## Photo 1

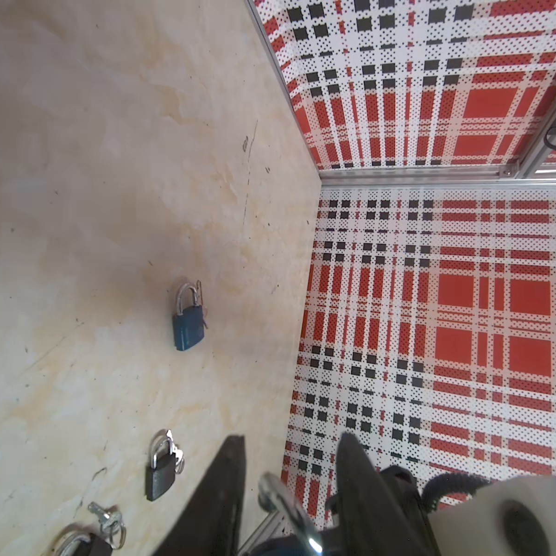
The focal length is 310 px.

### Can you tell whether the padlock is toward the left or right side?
Left.

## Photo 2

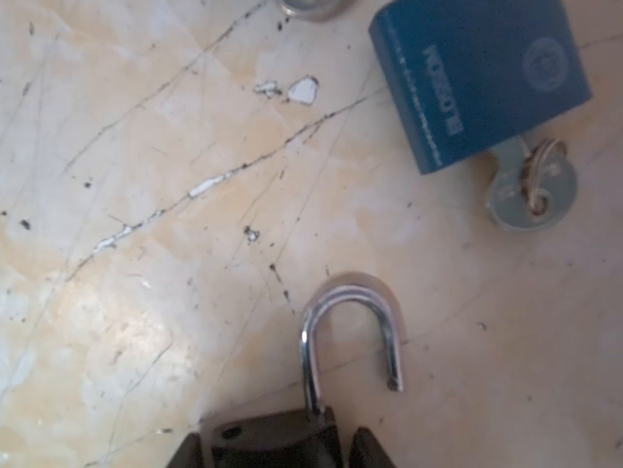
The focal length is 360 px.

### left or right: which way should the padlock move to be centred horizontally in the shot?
Left.

